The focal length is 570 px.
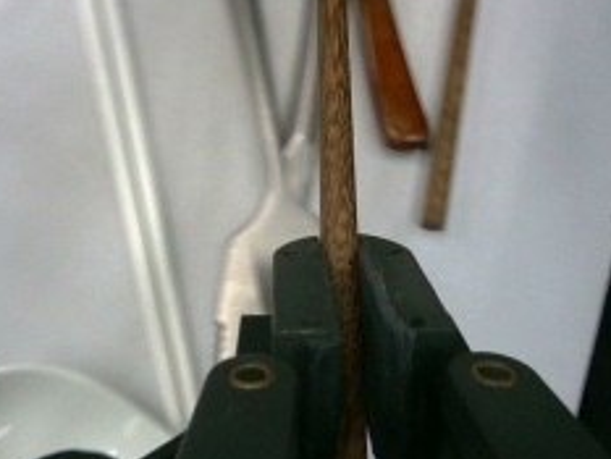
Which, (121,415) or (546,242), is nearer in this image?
(121,415)

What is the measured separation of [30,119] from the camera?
0.177 metres

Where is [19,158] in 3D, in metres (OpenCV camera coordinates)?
(-0.088, -0.022, 0.173)

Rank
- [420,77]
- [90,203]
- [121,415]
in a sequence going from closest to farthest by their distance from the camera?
[121,415] < [90,203] < [420,77]

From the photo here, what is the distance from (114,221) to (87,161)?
0.022m

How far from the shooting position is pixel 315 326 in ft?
0.261

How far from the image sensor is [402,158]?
18.1cm

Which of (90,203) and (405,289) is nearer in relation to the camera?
(405,289)

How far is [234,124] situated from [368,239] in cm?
8.2

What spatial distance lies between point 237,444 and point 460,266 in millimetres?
125

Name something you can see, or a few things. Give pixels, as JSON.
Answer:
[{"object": "chopstick", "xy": [339, 127]}]

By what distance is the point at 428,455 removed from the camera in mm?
77

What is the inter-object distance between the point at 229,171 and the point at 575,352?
0.378 feet

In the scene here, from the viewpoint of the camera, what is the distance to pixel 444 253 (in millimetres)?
172

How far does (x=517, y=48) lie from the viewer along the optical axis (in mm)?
197

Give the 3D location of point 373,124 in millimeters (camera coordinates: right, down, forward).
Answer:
(22, -34, 184)

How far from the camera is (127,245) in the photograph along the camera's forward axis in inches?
6.53

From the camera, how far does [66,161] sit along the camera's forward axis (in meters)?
0.173
